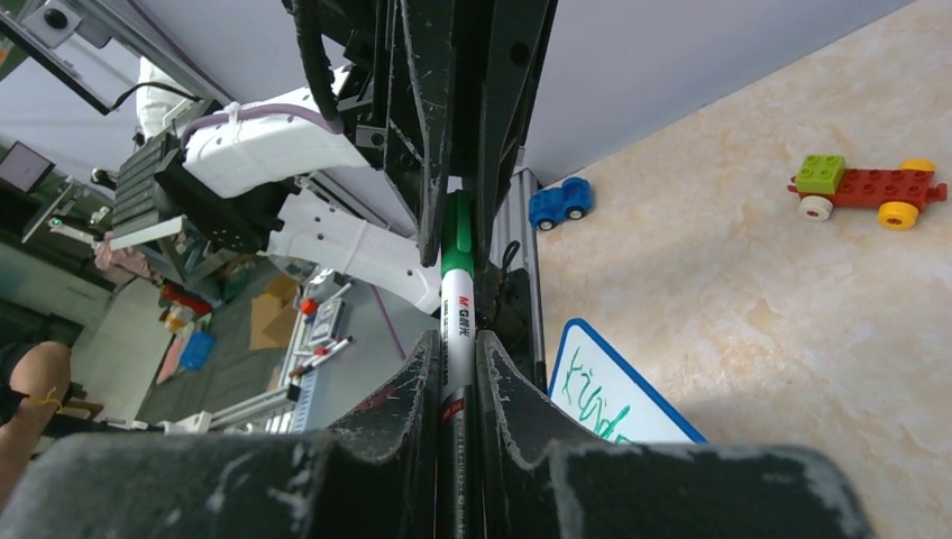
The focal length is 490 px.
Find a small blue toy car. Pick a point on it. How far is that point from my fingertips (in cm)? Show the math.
Where the fingertips would meet: at (463, 340), depth ≈ 14.9 cm
Small blue toy car: at (559, 203), depth ≈ 69.6 cm
Forward = object depth - fingertip depth = 69.6 - 14.9 = 54.7 cm
Right of the fingertips ≈ 12.3 cm
Down from the fingertips ≈ -11.9 cm
Straight-line distance = √(forward² + right² + down²) = √(54.7² + 12.3² + (-11.9)²) = 57.3 cm
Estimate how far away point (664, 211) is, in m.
0.609
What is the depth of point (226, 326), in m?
3.358
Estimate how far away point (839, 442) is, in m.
0.384
